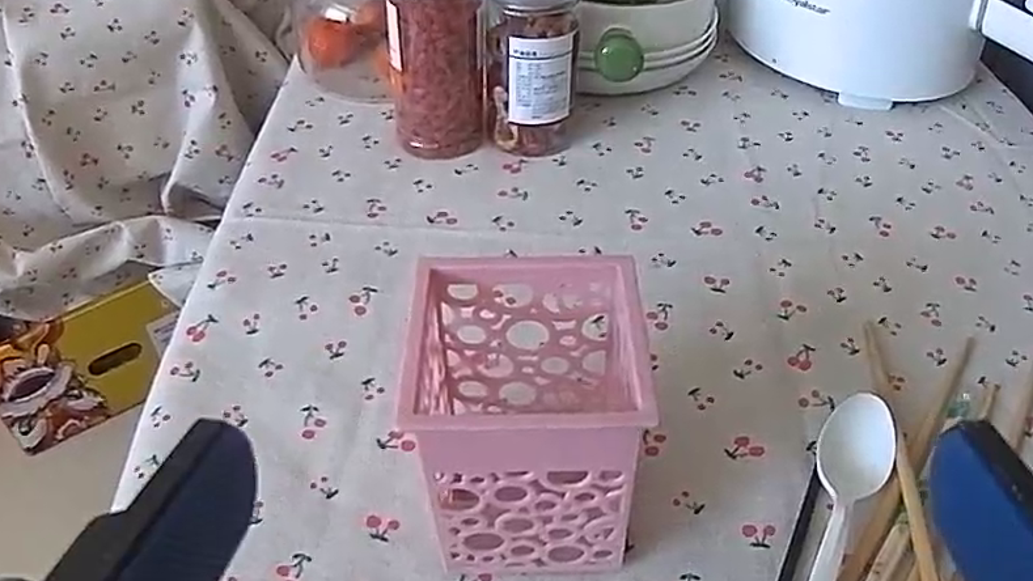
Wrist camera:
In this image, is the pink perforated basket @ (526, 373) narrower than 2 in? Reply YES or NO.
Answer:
NO
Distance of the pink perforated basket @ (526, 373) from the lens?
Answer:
around 12.0 in
